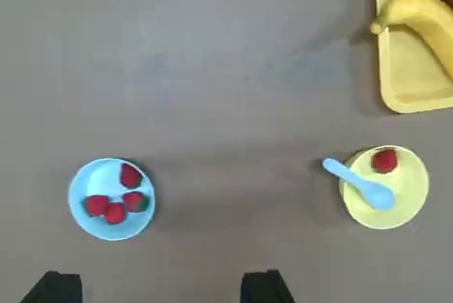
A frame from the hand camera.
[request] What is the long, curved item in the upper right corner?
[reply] It is a banana.
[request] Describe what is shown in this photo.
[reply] A plain tabletop is seen from above, with small dishes holding toy-like food and a utensil. Red strawberries sit in a blue dish on the left and a yellow dish on the right, which also holds a blue spoon. A banana rests on a yellow tray in the upper right corner, and two dark gripper tips show at the bottom edge.
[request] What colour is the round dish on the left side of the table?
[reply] Light blue
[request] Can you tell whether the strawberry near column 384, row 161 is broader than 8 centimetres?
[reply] nope
